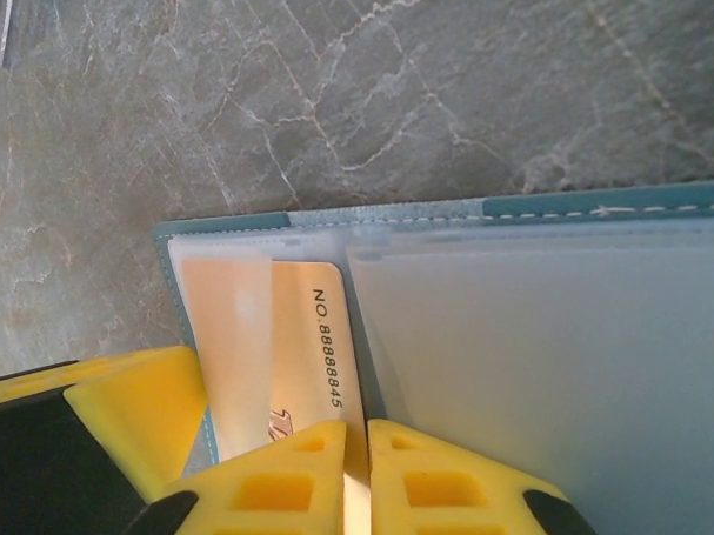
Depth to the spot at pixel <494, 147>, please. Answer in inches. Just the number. 2.7
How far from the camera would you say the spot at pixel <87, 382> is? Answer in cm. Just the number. 9.6
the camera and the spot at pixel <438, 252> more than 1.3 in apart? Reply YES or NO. YES
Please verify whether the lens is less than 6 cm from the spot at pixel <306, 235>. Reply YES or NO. NO
